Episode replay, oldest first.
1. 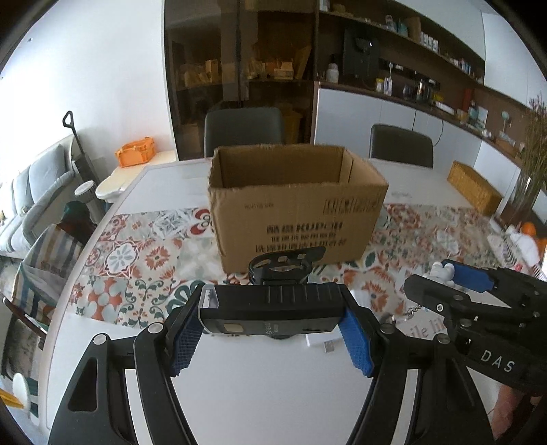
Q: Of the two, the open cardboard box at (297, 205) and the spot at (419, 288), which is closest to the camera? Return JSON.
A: {"value": "spot at (419, 288)"}
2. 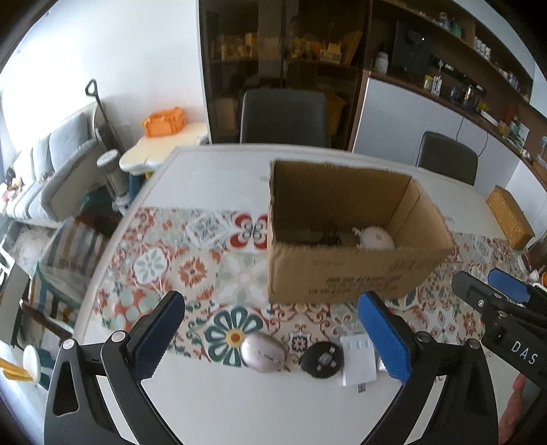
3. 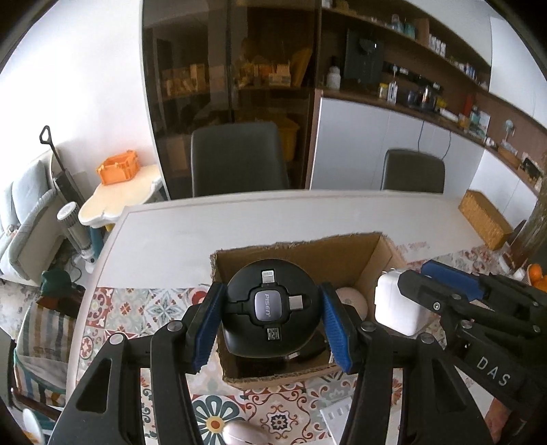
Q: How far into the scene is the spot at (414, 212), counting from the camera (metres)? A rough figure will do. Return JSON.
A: {"value_m": 0.55}
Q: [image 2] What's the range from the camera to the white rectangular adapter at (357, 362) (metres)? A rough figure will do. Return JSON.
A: {"value_m": 0.23}
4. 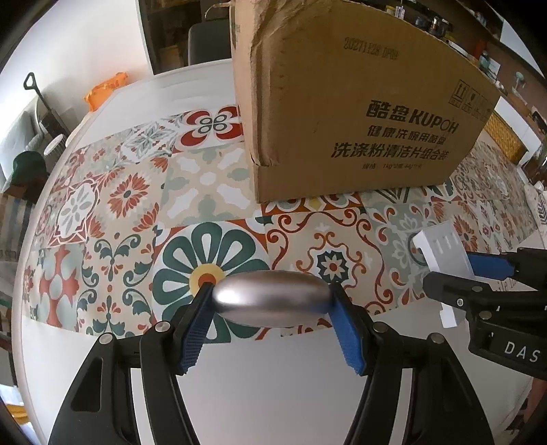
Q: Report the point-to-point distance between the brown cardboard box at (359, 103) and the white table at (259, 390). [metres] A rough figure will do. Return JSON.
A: {"value_m": 0.18}
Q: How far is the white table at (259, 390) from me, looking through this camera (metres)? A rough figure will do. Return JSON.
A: {"value_m": 0.11}
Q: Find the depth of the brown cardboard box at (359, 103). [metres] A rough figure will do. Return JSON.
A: {"value_m": 0.09}
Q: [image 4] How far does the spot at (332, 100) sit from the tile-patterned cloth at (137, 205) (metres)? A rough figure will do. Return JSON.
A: {"value_m": 0.18}
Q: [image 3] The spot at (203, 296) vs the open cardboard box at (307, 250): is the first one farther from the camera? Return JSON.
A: {"value": true}
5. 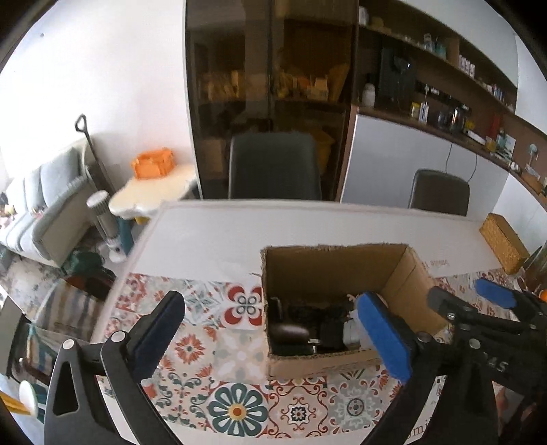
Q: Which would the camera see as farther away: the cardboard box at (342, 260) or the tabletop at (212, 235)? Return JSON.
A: {"value": "tabletop"}
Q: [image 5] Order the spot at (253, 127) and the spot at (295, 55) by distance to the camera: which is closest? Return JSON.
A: {"value": "spot at (295, 55)"}
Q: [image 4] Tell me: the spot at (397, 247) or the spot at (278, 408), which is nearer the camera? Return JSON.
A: {"value": "spot at (278, 408)"}
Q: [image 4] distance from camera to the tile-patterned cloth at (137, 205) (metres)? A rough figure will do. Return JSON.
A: {"value_m": 0.17}
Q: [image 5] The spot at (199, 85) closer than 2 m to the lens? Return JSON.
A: {"value": true}
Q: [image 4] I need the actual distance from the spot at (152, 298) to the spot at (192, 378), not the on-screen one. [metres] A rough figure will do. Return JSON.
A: {"value_m": 0.06}
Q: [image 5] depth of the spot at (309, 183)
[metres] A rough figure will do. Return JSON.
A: {"value_m": 0.89}
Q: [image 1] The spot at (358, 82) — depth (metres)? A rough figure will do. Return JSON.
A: {"value_m": 1.09}
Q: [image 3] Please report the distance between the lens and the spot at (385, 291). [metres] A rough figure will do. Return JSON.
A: {"value_m": 0.14}
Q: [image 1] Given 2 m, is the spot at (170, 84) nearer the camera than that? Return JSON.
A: {"value": true}
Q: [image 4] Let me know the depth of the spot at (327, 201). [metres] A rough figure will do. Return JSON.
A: {"value_m": 0.18}
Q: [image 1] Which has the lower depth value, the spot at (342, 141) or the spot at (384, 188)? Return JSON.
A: {"value": "spot at (384, 188)"}
